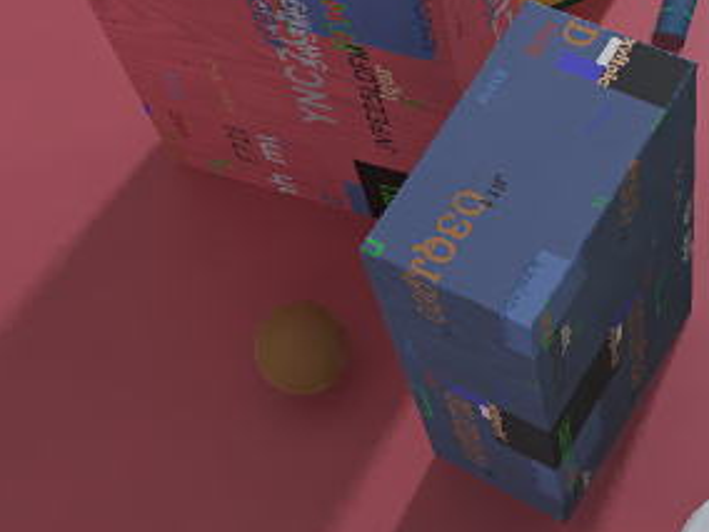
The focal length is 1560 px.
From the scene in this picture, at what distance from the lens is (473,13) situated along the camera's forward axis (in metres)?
0.565

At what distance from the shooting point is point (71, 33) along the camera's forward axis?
78.7 cm

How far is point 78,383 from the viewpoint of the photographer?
69.2 cm

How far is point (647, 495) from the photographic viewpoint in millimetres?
622

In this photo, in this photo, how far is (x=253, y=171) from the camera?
71.1cm

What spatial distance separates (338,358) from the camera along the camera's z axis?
25.40 inches

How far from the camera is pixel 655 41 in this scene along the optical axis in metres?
0.713
